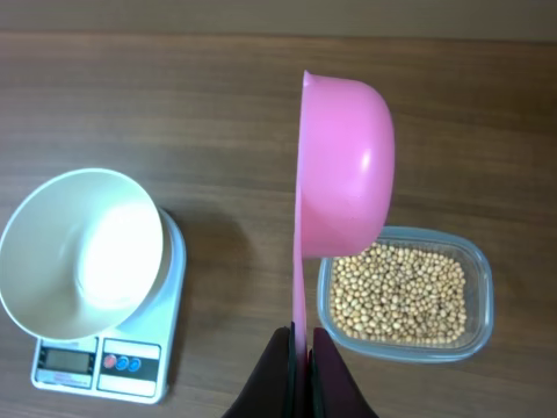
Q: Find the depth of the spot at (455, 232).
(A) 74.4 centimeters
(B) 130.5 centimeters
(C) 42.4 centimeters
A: C
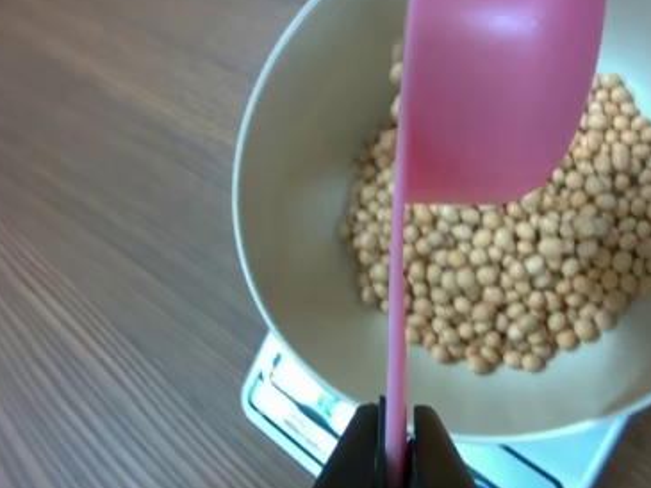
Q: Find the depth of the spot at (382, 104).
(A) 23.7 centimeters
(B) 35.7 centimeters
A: A
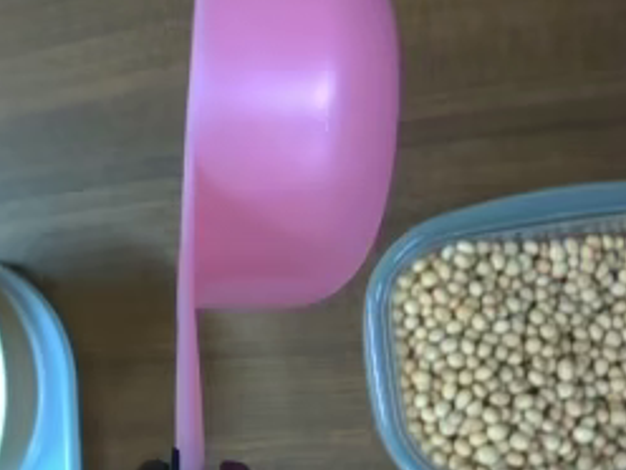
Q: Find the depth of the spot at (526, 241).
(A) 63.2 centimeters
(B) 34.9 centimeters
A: B
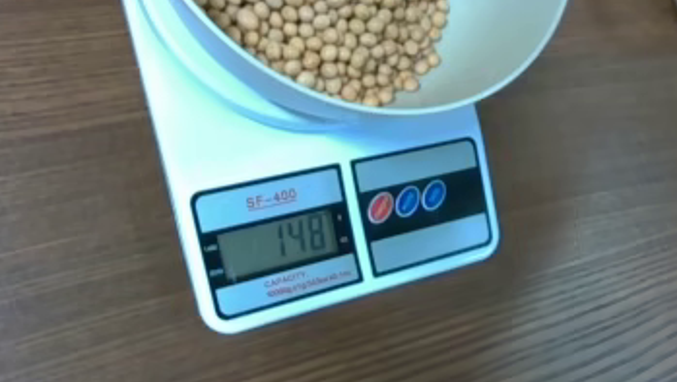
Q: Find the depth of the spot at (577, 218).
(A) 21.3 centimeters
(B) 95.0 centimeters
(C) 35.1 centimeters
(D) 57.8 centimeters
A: C
